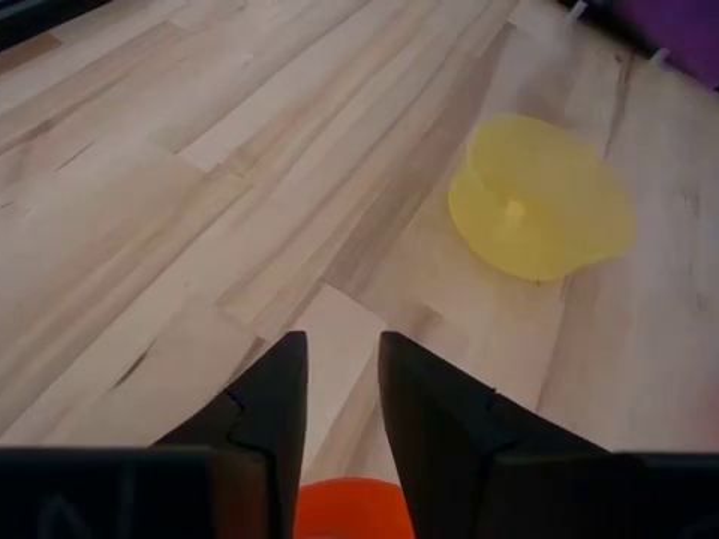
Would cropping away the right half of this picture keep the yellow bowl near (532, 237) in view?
no

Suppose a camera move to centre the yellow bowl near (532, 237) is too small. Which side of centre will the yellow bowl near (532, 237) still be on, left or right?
right

